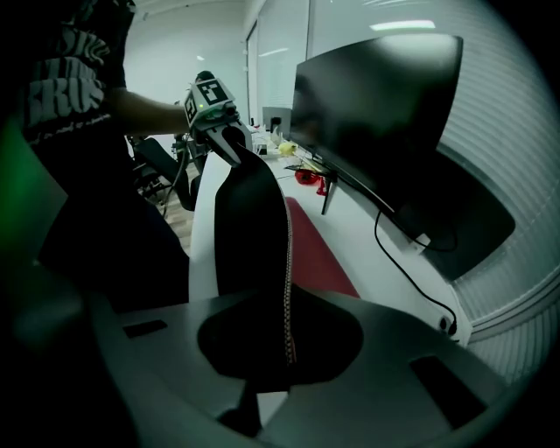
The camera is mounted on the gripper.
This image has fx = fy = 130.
What is the range offset of the surface at (295, 193) behind the large monitor at (375, 110)? No need to be exact.
Answer:
11 inches
What distance separates the white bench at (353, 231) from the camera? No need to be exact.
Answer:
14 inches
Work out how far the surface at (242, 102) is from the camera's viewpoint. No need to be exact.
Answer:
77 inches
What is the distance between the white bench at (353, 231) and the large monitor at (375, 110), measured point to point? No need to be exact.
Answer:
12 inches
Which is nearer in depth, the surface at (383, 213) or the surface at (328, 168)?
Answer:
the surface at (383, 213)
